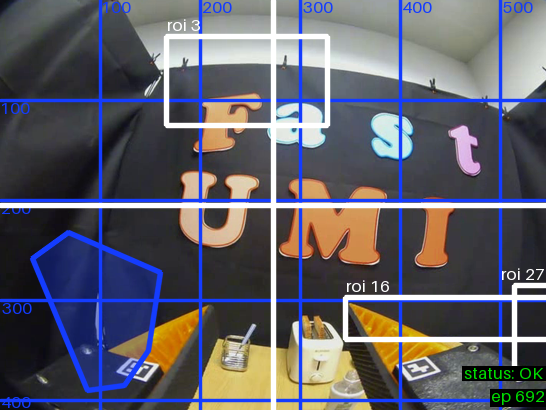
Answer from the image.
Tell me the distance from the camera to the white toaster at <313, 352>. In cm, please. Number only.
48.1
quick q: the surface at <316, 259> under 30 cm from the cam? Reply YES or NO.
NO.
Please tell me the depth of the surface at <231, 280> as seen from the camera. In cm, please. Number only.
80.7
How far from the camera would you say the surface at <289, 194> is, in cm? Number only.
84.7
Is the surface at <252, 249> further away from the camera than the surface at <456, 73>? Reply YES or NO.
NO.
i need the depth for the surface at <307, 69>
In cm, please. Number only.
106.7
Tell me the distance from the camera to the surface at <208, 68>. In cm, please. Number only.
112.5
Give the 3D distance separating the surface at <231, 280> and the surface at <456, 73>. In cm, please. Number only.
265.8
